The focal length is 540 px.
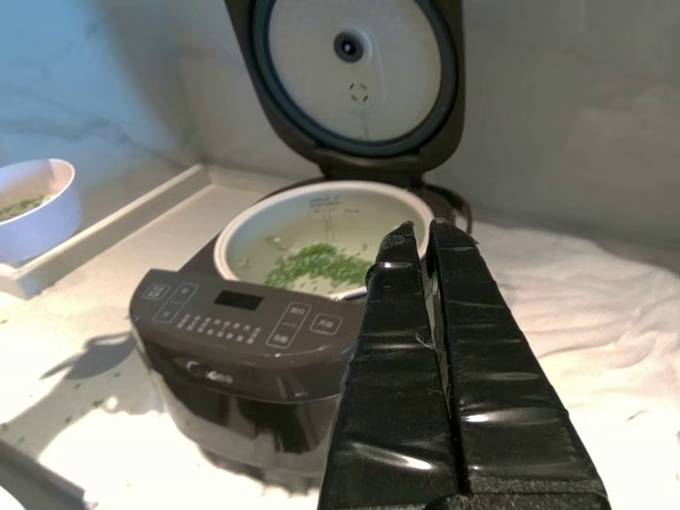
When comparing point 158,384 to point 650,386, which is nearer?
point 158,384

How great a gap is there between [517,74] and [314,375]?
529 mm

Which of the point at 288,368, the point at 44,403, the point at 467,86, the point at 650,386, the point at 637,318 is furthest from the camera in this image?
the point at 467,86

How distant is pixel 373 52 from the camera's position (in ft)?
1.948

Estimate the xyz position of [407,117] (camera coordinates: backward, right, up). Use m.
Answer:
(-0.632, 0.081, 0.161)

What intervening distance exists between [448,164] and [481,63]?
169mm

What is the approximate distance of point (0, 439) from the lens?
668 millimetres

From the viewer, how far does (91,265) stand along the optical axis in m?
0.940

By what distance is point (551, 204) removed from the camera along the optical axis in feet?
2.599

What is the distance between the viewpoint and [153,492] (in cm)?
55.9

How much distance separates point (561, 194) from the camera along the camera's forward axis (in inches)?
30.48

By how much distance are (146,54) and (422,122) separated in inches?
23.86

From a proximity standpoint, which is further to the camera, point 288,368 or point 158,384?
point 158,384

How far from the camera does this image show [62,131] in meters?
0.911

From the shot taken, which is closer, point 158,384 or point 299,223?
point 158,384

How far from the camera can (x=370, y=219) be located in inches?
27.35

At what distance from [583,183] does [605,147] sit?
0.199 feet

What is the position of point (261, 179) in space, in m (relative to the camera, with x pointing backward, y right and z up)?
(-1.089, -0.151, 0.148)

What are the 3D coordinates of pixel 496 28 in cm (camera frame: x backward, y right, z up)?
(-70.4, 20.9, 29.9)

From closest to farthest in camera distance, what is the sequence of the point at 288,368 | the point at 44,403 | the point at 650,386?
the point at 288,368, the point at 650,386, the point at 44,403

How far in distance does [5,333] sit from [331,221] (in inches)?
20.12

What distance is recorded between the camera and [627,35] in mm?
627

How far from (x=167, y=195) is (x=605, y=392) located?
0.838 meters
